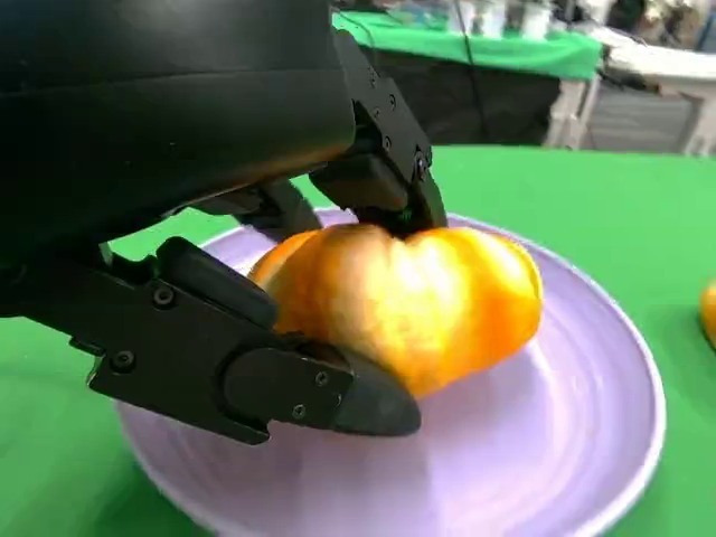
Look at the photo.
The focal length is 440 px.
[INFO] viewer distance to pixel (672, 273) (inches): 10.7
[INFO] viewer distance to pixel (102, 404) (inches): 6.6
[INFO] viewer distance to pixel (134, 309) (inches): 3.0
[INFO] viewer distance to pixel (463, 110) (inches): 33.6
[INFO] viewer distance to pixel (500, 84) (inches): 32.9
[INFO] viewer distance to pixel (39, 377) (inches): 7.0
